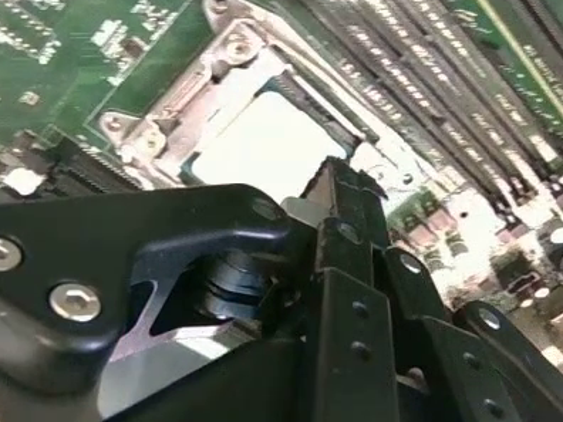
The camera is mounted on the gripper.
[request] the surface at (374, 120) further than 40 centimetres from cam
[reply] no
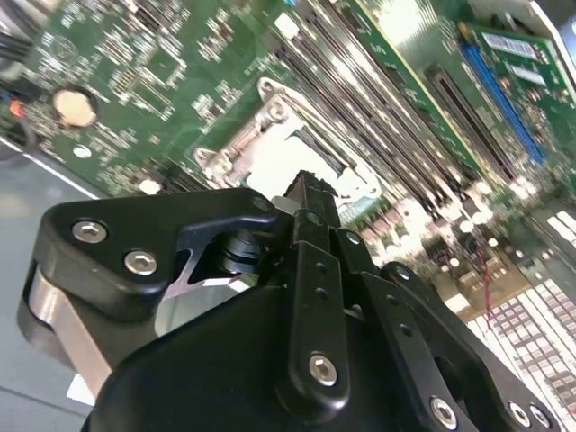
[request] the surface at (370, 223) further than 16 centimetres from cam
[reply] yes
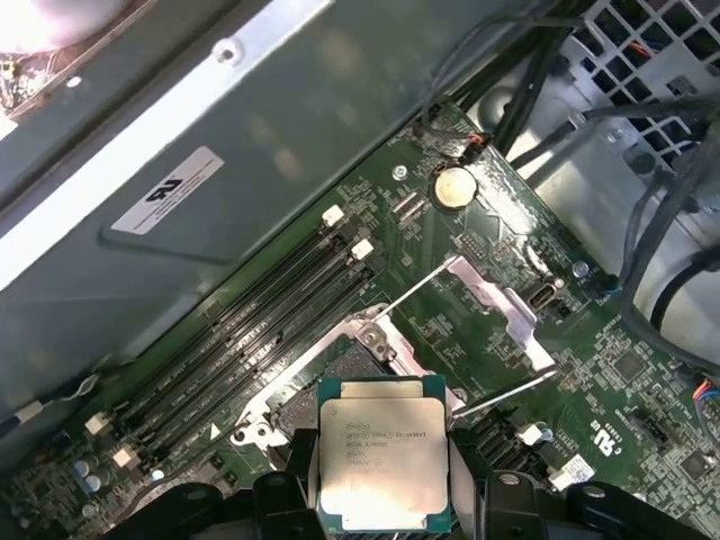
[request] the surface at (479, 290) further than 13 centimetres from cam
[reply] yes
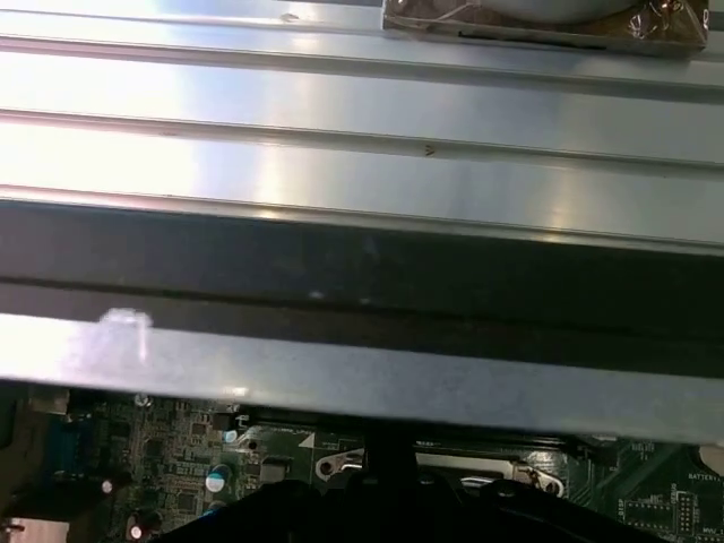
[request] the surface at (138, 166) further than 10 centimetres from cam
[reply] yes
